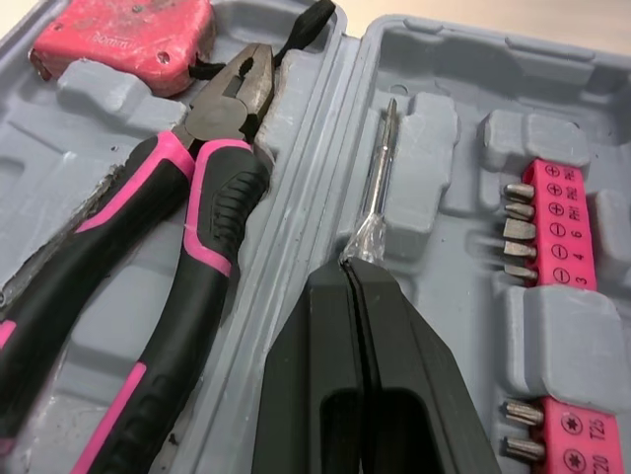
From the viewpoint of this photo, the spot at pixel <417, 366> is six centimetres away.
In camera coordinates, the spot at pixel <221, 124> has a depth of thirteen centimetres.
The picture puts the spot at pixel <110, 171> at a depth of twelve centimetres.
